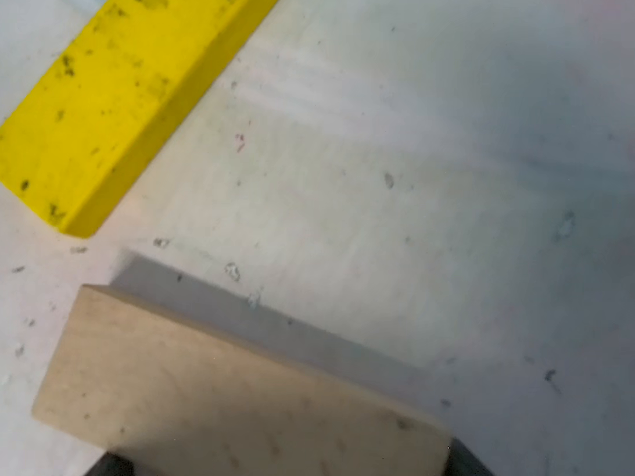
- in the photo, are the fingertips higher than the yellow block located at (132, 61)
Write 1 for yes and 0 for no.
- 0.
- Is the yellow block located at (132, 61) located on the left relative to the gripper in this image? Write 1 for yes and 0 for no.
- 1
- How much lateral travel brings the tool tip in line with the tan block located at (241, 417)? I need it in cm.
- Looks like 0.7 cm left.
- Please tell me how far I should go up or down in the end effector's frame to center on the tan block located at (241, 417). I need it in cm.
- Just 1.7 cm up.
